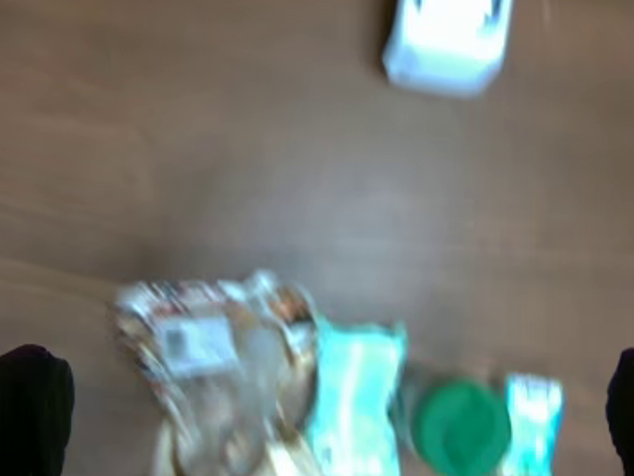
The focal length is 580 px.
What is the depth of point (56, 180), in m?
0.452
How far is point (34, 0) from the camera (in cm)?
47.8
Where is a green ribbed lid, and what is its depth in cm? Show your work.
Location: (462, 421)
Endpoints: (412, 429), (510, 429)
Span in the image = 510 - 412 = 98 px
Actual span ≈ 6.7 cm
Depth = focal length * actual span / span in the image = 580 * 6.7 / 98 = 39.7 cm
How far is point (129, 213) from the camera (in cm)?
45.8
